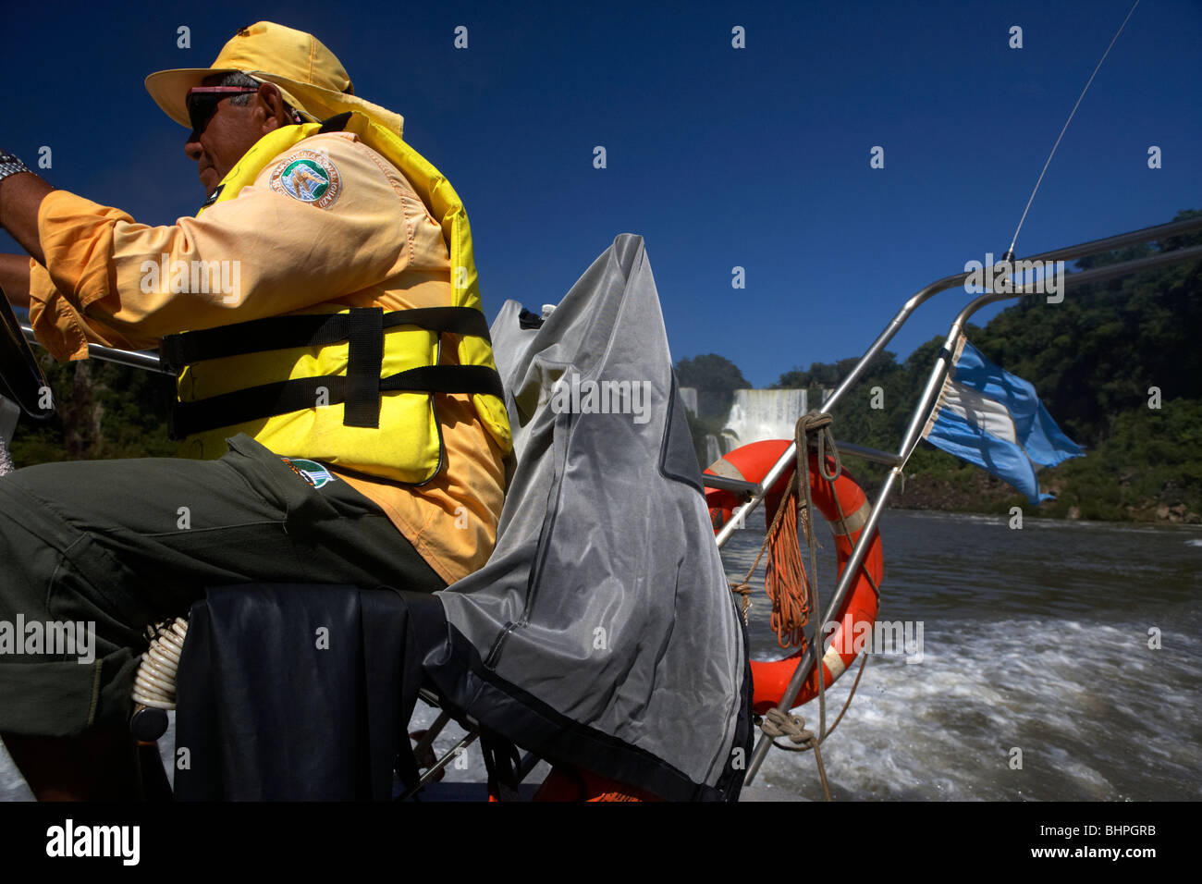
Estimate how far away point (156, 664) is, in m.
1.122
